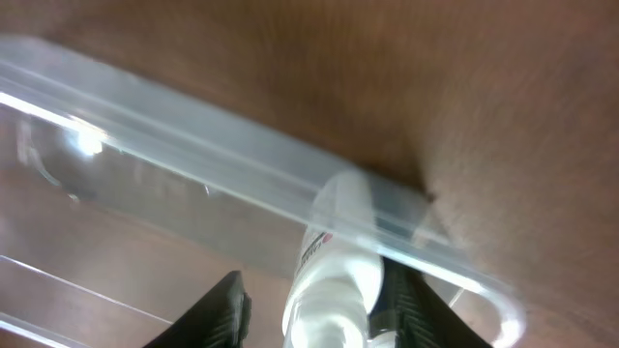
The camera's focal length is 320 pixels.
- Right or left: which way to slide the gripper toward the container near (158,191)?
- Left.
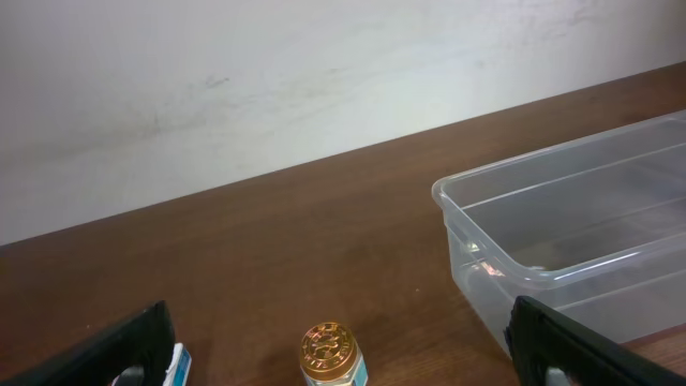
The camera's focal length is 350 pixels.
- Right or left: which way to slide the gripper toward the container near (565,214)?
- Right.
